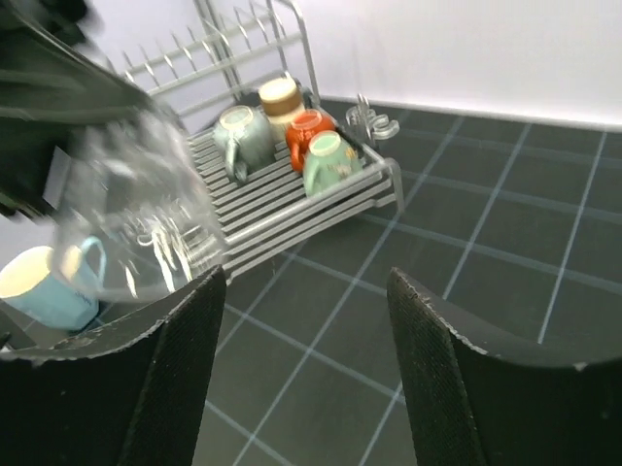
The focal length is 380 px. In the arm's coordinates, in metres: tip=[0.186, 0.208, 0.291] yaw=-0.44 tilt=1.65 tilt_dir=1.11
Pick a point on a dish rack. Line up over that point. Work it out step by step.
Dish rack: pixel (282, 222)
Spot straight below the gripper: (387, 462)
Offset right in the picture ≈ -0.092 m
Offset up in the picture ≈ 0.262 m
Picture right, in the arm's axes = (cos(yaw), sin(yaw)) = (cos(-0.44), sin(-0.44)) = (0.905, -0.426)
Picture up, in the arm's axes = (-sin(yaw), cos(yaw)) = (0.426, 0.905)
Move = offset right · picture right + offset up · picture up = -0.092 · (0.905, -0.426) + 0.262 · (0.426, 0.905) = (0.028, 0.276) m
Goal = tip + move = (0.186, 0.208) + (0.028, 0.276) = (0.214, 0.484) m
Distance to move = √(0.028² + 0.276²) = 0.277 m
Lined up to begin with (within 0.02 m)? 0.277 ≥ 0.02, so no
